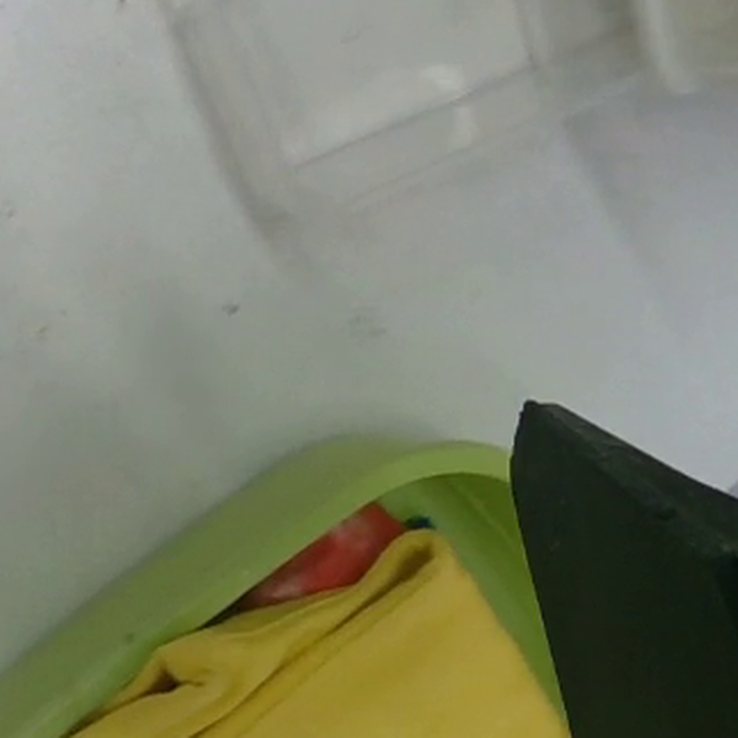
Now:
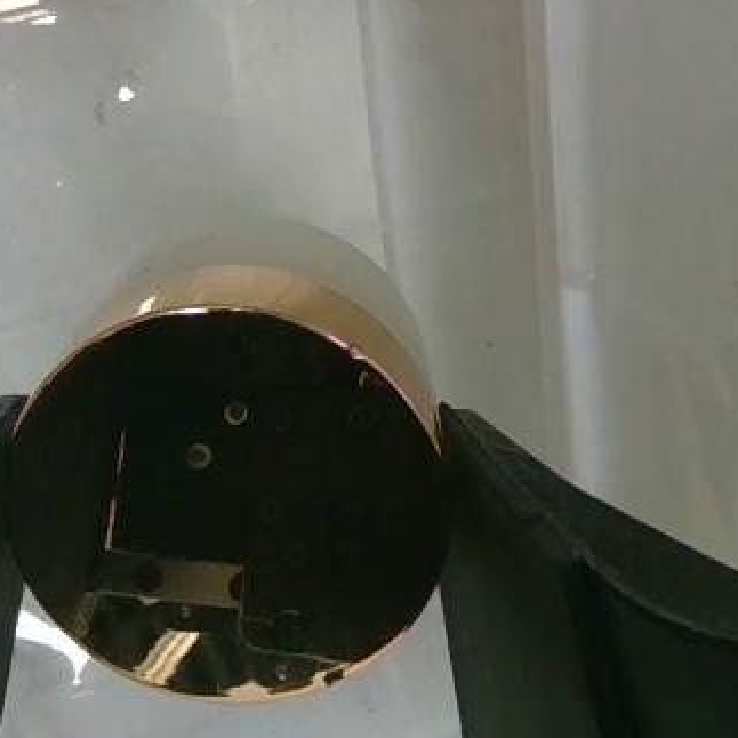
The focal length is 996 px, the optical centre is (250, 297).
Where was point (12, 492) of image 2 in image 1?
on the gripper
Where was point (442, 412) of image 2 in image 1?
on the gripper
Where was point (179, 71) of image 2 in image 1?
out of view
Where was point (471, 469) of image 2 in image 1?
on the gripper
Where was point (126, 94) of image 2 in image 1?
out of view
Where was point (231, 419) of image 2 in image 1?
out of view
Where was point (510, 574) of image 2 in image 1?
on the gripper
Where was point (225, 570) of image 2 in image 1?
out of view
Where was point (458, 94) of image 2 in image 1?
out of view
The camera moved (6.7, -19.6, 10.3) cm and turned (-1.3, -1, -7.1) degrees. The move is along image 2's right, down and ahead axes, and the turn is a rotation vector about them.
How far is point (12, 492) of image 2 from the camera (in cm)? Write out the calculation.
Same point in image 1: it moves with the camera, so can't triangulate
Estimated depth ~ 12.8 cm
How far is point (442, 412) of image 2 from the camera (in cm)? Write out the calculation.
Same point in image 1: it moves with the camera, so can't triangulate
Estimated depth ~ 14.0 cm
